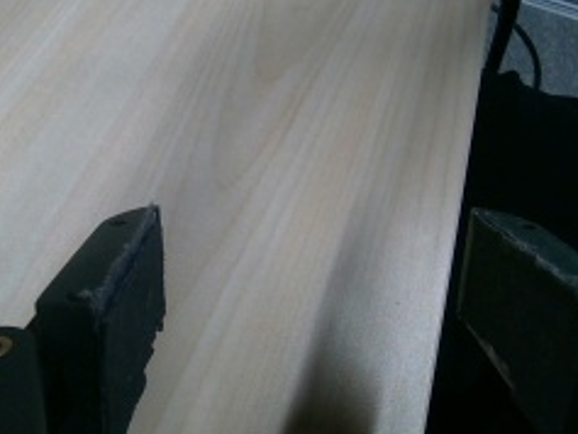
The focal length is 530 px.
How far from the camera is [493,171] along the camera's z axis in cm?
26.4

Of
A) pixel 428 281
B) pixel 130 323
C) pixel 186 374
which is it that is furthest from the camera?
pixel 428 281

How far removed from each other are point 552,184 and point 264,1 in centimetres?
16.8

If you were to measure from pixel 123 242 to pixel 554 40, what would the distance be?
1.320m

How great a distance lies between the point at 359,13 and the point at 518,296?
14.0 cm

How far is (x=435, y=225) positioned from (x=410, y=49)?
7.0 centimetres

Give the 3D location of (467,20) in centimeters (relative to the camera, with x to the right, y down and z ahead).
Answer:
(6.7, -7.4, 20.0)

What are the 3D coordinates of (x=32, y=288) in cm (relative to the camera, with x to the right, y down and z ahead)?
(-6.4, 1.8, 13.0)

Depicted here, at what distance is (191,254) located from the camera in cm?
14.1

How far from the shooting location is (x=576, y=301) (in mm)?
71

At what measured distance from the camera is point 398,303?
14.2cm

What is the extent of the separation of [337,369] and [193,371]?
0.035 m

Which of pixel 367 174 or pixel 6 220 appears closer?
pixel 6 220

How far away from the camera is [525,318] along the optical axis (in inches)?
3.23

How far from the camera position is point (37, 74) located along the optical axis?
161 mm

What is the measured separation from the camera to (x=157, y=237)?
95mm

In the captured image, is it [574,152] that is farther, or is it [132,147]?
[574,152]

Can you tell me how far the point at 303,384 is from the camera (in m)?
0.129

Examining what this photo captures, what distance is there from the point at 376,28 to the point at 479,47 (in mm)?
38

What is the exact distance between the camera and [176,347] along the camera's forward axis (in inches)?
5.06

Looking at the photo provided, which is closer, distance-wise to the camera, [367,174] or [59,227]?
[59,227]

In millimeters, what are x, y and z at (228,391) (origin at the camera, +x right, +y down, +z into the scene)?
(-15, 41, 125)

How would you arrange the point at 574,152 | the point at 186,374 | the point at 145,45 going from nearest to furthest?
the point at 186,374 → the point at 145,45 → the point at 574,152
